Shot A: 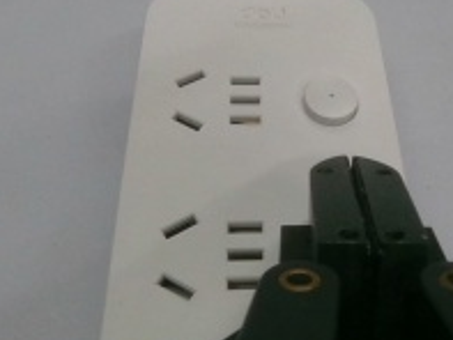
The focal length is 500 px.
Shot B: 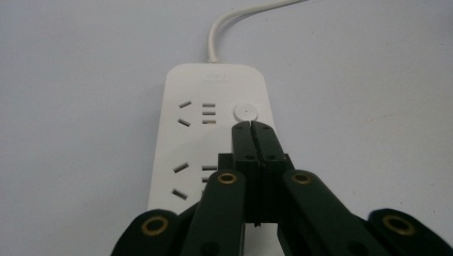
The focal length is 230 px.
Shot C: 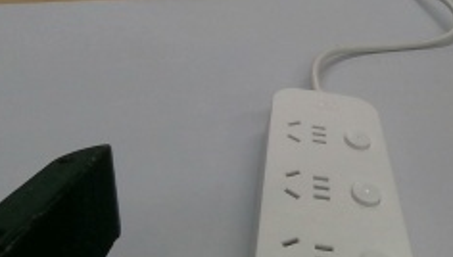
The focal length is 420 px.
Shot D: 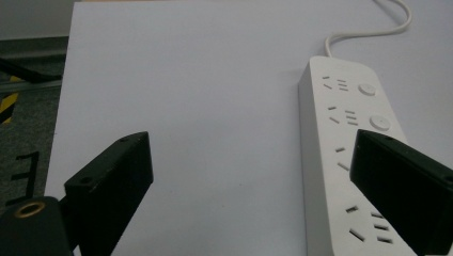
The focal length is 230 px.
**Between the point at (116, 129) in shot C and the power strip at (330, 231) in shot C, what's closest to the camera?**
power strip at (330, 231) in shot C

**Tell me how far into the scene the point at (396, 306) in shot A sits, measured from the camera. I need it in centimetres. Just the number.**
7.5

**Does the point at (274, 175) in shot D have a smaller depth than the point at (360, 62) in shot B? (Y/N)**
Y

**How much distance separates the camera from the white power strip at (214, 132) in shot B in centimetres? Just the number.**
13.1

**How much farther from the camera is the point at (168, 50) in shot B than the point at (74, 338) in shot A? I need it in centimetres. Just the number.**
8.7

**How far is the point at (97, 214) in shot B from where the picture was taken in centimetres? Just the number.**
12.9

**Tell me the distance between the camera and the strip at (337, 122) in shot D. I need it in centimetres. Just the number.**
17.4

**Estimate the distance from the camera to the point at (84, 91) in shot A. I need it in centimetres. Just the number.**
17.2

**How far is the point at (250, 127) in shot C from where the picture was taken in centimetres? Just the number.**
28.3

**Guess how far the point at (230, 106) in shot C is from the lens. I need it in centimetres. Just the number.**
30.0

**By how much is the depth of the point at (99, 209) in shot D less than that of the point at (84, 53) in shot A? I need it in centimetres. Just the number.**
11.6

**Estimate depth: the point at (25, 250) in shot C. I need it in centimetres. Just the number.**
6.7

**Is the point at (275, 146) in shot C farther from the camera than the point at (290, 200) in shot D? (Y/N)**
Y

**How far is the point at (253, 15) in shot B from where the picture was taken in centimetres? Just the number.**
26.6

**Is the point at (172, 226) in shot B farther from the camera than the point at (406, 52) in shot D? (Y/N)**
N

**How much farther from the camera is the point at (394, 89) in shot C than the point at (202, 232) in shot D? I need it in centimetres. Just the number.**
19.6

